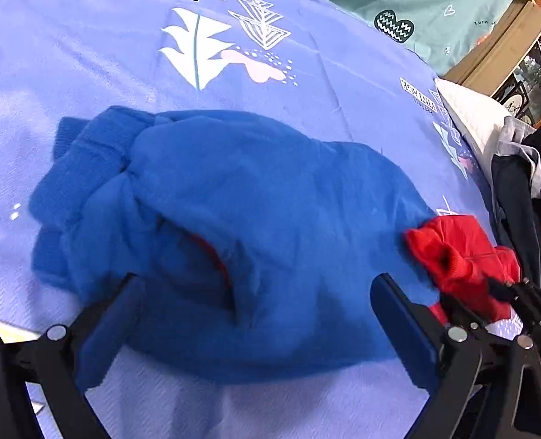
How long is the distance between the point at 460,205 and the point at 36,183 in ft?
1.84

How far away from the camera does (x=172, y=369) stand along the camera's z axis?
11.0cm

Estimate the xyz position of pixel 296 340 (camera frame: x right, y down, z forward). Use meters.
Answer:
(0.014, 0.064, 0.137)

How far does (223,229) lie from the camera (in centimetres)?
14.1

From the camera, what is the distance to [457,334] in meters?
0.07

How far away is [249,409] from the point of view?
0.11 meters

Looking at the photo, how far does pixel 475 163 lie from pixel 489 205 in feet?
0.56

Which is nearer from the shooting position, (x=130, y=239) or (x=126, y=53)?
(x=130, y=239)

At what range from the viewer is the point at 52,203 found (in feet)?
0.34

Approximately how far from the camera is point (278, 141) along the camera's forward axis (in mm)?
189

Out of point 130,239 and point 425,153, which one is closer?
point 130,239

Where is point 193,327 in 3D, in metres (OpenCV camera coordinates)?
(-0.034, 0.050, 0.118)

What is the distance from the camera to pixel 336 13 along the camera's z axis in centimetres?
50.7

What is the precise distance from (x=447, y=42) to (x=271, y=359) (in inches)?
41.99

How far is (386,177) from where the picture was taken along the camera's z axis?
0.832ft

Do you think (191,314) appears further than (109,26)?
No

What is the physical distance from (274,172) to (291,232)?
40mm
